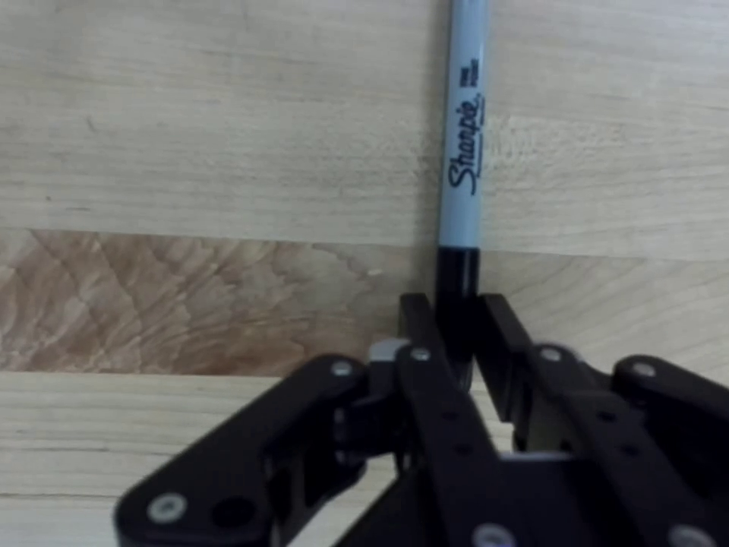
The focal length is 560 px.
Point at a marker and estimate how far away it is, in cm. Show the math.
Pixel: (459, 245)
Edges: (441, 191), (480, 193)
Span in the image = √((480 − 441)² + (193 − 191)²) = 39 px
Physical span ≈ 1.2 cm
Distance = focal length × physical span ÷ span in the image = 560 × 1.2 ÷ 39 = 17.2 cm
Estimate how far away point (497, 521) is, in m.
0.07
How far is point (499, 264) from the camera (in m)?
0.18
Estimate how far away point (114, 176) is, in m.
0.16
